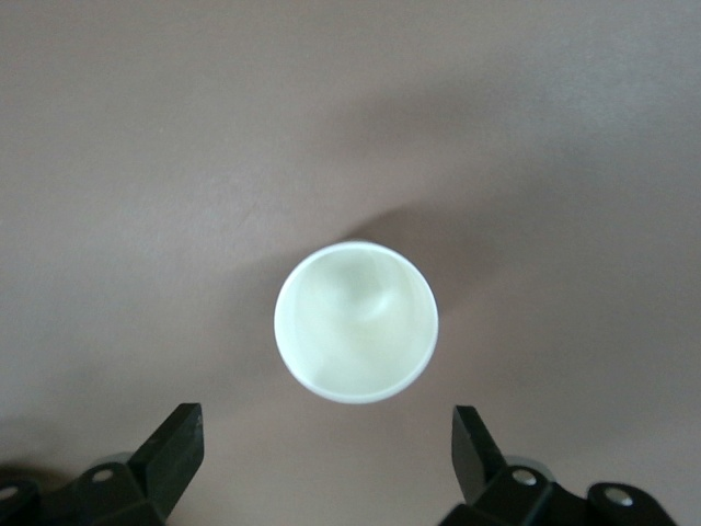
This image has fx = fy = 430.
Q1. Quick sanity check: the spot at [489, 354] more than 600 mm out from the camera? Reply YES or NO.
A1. NO

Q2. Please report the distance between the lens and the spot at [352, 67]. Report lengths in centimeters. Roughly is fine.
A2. It's roughly 25 cm from the lens.

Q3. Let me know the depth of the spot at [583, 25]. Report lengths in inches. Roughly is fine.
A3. The camera is 10 in from the spot at [583, 25].

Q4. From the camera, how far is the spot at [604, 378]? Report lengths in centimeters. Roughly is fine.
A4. It's roughly 29 cm from the lens.

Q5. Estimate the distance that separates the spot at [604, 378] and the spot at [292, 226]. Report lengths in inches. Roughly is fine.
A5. Around 9 in.

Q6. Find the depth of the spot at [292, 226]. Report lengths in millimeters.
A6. 270 mm.

